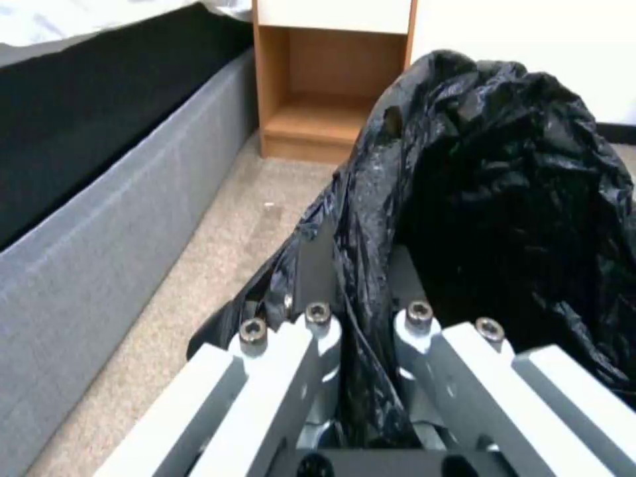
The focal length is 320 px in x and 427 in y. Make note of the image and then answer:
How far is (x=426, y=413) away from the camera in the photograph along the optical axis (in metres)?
0.093

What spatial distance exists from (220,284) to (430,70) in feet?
1.767

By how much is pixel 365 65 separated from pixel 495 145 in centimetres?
101.6

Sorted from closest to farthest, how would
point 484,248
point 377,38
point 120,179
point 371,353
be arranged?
point 371,353 < point 484,248 < point 120,179 < point 377,38

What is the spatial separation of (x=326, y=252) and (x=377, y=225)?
19 mm

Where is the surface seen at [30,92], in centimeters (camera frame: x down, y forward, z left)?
(-12.9, 37.8, 34.0)

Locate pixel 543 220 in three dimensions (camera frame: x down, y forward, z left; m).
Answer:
(-0.007, 0.177, -0.125)

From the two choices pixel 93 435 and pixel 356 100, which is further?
pixel 356 100

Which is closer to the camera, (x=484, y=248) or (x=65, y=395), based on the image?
(x=484, y=248)

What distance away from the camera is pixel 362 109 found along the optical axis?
1.052 meters

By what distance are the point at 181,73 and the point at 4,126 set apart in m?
0.377

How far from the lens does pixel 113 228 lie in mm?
479

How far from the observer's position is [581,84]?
3.328 feet

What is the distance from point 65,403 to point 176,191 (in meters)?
0.317

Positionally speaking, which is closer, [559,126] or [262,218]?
[559,126]

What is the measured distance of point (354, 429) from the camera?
0.097 metres

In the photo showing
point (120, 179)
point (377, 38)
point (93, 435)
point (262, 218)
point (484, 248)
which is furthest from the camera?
point (377, 38)

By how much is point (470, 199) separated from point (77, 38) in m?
0.479

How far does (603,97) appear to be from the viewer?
3.345ft

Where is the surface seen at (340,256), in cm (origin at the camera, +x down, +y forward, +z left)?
(0.5, 11.2, -0.8)

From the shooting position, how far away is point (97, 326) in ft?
1.531

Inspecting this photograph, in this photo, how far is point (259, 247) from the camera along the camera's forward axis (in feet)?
2.259

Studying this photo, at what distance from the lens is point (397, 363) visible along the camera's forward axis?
9.6 cm
